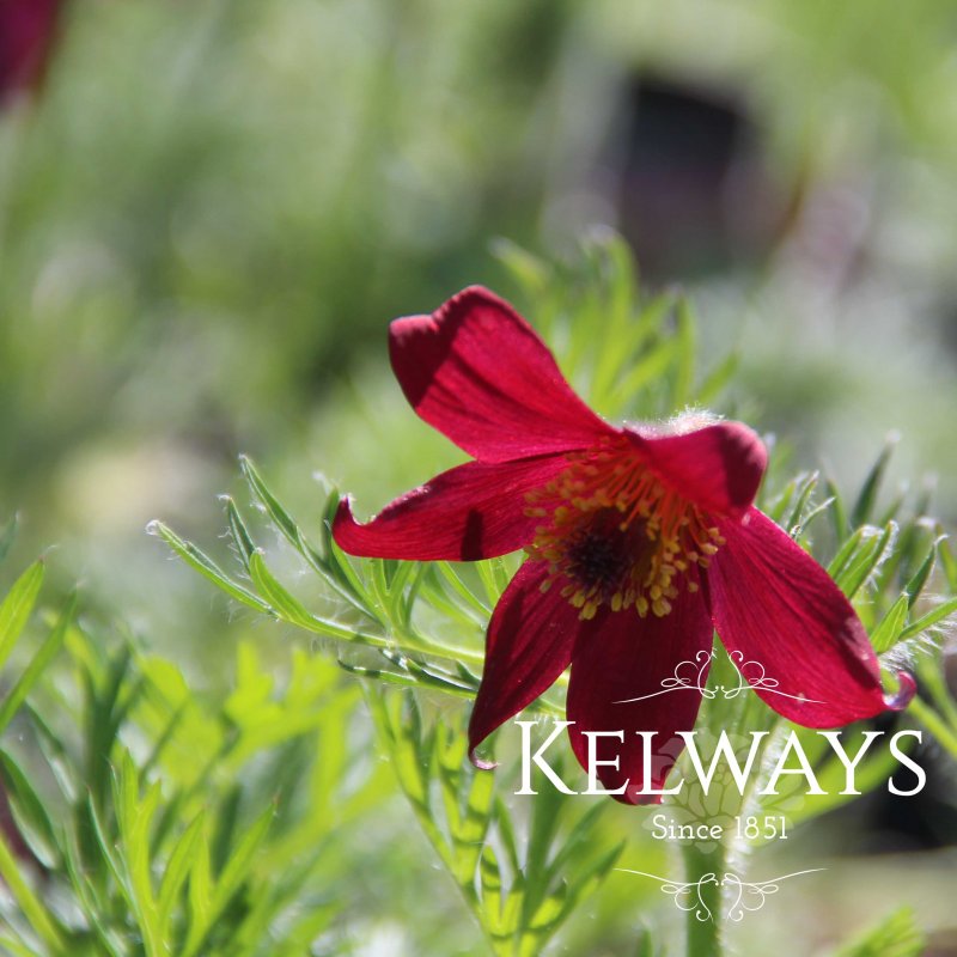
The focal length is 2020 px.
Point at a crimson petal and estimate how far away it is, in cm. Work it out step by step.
Pixel: (452, 514)
Edges: (340, 546), (565, 467)
Size in the image = sqrt((565 - 340)^2 + (546 - 467)^2) = 238 px
Physical size ≈ 2.6 cm
Depth = focal length * physical size / size in the image = 2020 * 2.6 / 238 = 22.1 cm
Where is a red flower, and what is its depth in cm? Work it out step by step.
Pixel: (610, 550)
Edges: (390, 349), (845, 723)
Size in the image = sqrt((845 - 390)^2 + (723 - 349)^2) = 589 px
Physical size ≈ 6.3 cm
Depth = focal length * physical size / size in the image = 2020 * 6.3 / 589 = 21.6 cm
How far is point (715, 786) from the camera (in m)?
0.220
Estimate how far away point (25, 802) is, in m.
0.223
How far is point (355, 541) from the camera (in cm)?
20.8
